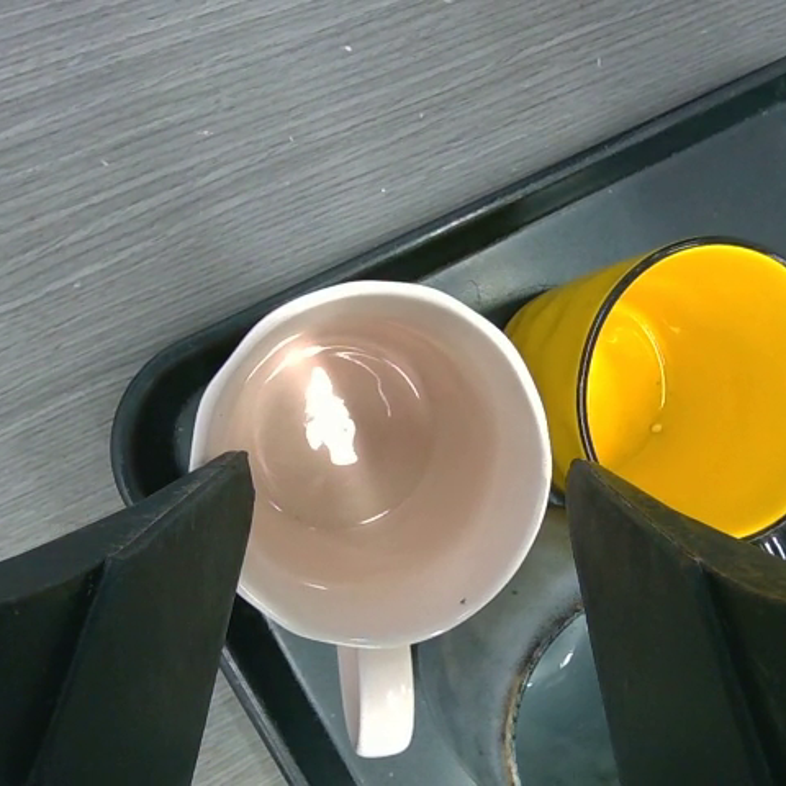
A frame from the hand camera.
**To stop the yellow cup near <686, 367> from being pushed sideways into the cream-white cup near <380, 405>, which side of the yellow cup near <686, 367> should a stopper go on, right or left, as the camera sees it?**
left

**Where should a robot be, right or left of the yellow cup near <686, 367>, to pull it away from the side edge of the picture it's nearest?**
left

